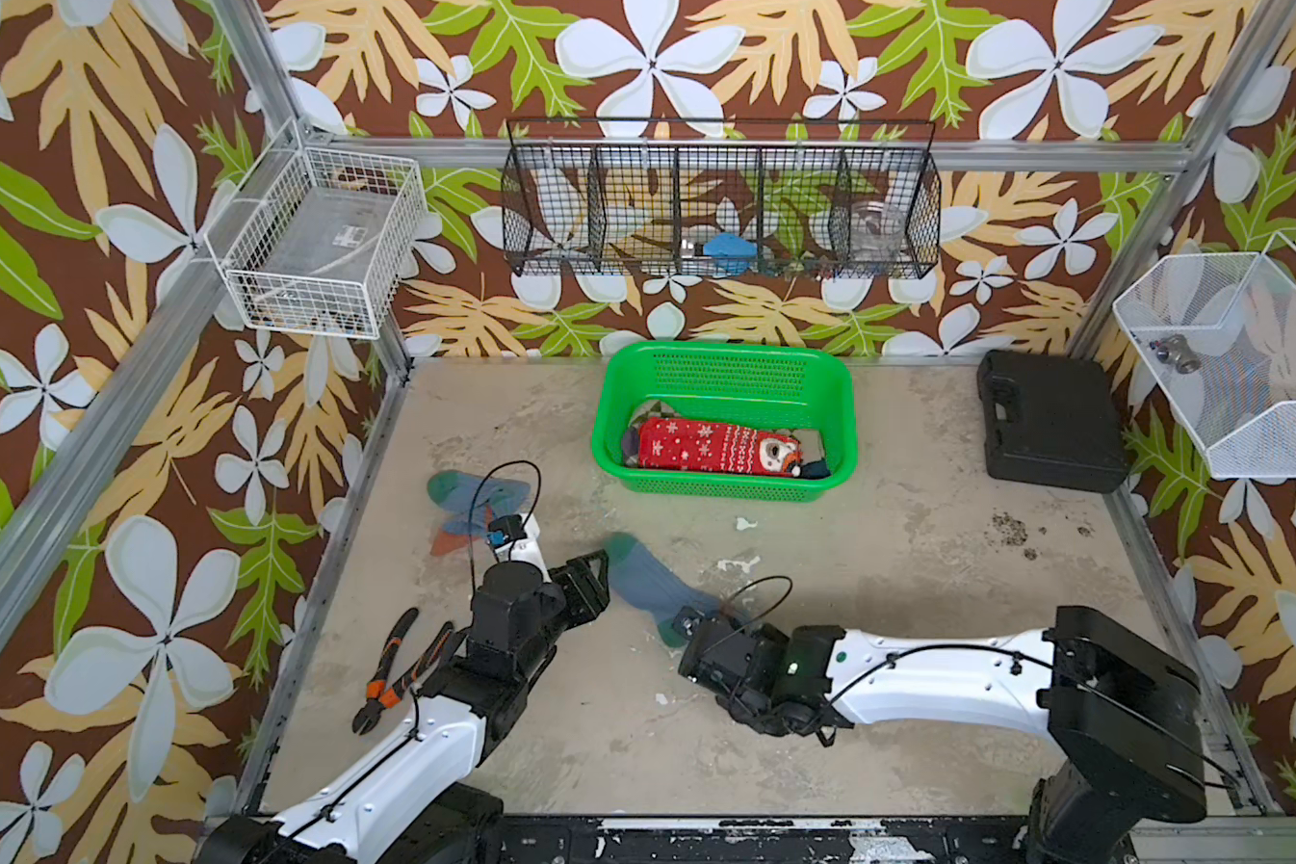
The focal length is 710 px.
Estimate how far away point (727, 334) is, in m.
1.228
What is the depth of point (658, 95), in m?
0.904
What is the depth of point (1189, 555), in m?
0.984
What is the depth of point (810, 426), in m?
1.125
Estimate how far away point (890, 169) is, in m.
0.955
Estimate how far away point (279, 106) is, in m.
0.884
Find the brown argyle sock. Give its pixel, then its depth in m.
(656, 407), 1.114 m
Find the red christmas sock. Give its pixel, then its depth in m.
(660, 442), 1.060 m
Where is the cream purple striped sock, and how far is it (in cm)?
(814, 464), 105.4 cm
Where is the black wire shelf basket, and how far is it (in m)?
(620, 196), 0.997 m
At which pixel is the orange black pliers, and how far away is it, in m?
(385, 687), 0.872 m
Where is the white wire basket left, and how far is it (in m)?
(314, 243), 0.862 m
